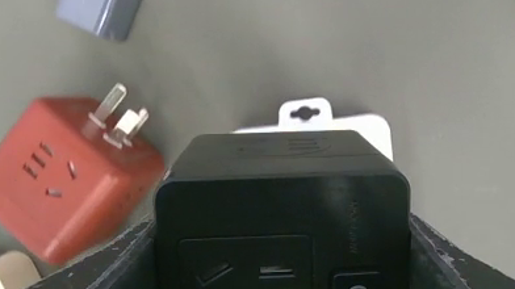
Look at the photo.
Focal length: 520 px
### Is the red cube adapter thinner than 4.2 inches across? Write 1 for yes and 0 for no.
1

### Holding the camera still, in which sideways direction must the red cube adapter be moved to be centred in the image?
right

